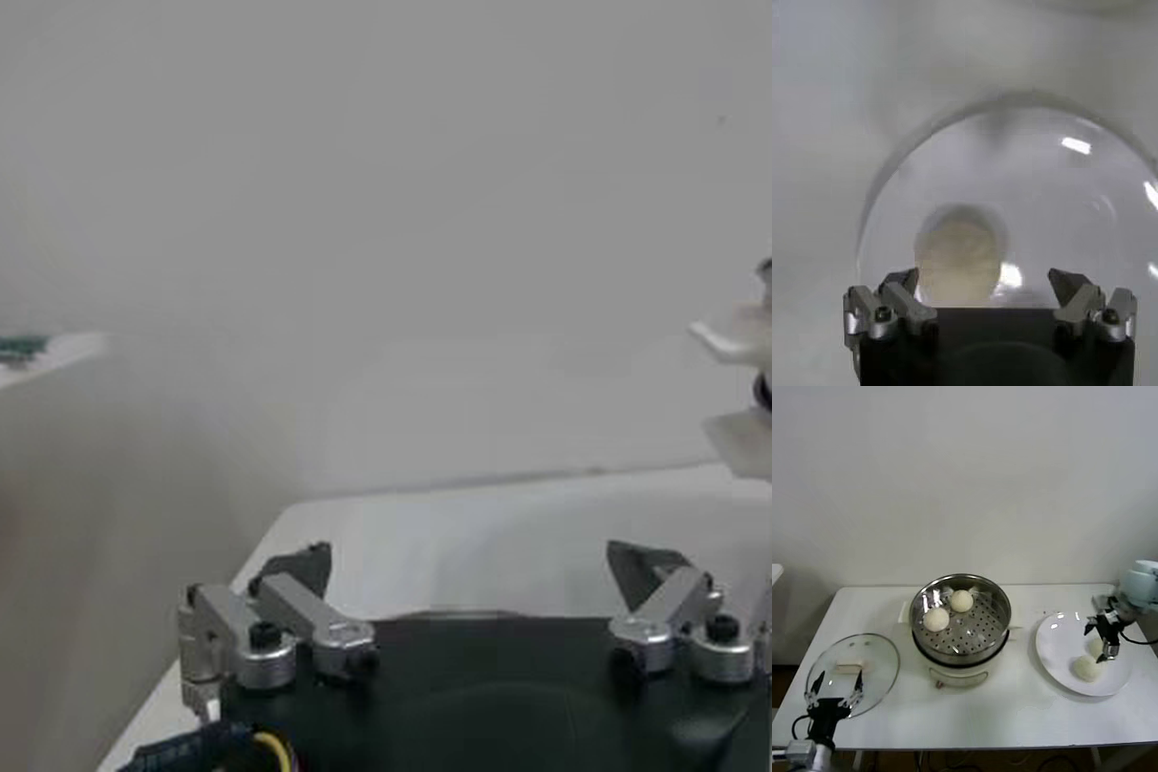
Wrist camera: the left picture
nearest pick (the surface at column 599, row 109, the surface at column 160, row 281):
The surface at column 599, row 109.
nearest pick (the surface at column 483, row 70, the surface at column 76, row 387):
The surface at column 483, row 70.
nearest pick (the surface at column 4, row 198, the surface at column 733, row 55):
The surface at column 733, row 55.
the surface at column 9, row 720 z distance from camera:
87.3 centimetres.
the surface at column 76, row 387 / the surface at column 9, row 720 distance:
45.0 centimetres.
